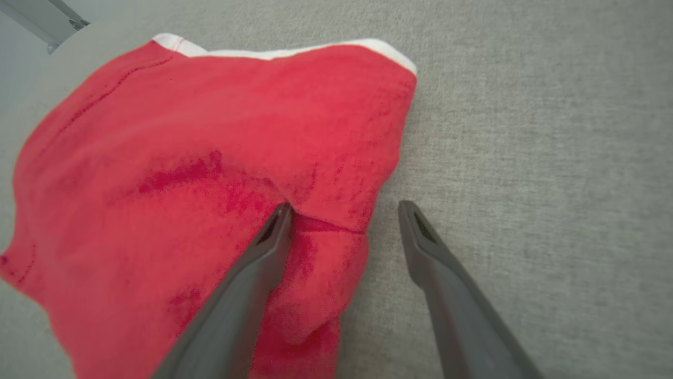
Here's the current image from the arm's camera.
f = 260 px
* **farther from lens, point (414, 355) or point (52, 78):** Point (52, 78)
* **camera distance point (394, 111) minus point (247, 330):** 38 mm
* **Euclidean distance point (247, 330) to point (343, 208):** 48 mm
* **camera-to-point (381, 276) distance:** 103 mm
* **point (52, 78) → point (381, 276) length:** 441 mm
* **lens-to-point (314, 352) distance:** 94 mm
* **real distance point (414, 355) to point (394, 111):** 90 mm
